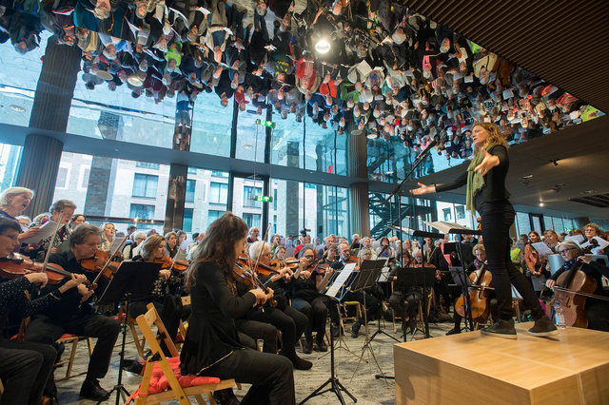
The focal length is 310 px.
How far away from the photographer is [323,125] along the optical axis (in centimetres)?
915

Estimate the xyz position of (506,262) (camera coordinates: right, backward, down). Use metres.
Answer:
(1.44, -2.17, 0.43)

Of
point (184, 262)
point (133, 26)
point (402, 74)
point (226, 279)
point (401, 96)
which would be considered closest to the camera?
point (226, 279)

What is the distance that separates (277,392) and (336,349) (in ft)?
8.96

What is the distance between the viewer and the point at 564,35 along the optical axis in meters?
2.61

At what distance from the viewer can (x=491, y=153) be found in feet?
7.17

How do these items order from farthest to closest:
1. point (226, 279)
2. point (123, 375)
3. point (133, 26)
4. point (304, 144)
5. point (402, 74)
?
point (304, 144)
point (402, 74)
point (133, 26)
point (123, 375)
point (226, 279)

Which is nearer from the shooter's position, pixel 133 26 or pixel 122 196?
pixel 133 26

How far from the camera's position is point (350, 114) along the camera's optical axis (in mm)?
10062

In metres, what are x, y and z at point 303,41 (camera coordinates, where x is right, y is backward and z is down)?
(-0.03, -6.02, -3.18)

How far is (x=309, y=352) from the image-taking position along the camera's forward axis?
3.87 metres

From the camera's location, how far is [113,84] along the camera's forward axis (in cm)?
712

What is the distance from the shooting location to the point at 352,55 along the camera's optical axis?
22.0ft

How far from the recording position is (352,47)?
6.32 m

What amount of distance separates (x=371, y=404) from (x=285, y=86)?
697 centimetres

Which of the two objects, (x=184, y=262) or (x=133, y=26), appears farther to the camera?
(x=133, y=26)

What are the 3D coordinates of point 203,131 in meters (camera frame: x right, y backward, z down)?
(-2.78, -8.37, -1.94)

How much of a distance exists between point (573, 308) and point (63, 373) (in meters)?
5.28

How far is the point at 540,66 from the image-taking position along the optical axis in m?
2.99

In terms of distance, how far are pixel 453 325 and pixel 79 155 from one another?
9590 mm

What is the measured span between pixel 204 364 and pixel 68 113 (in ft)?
25.5

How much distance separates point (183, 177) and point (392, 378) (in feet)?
25.2

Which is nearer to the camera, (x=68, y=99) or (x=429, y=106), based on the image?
(x=68, y=99)
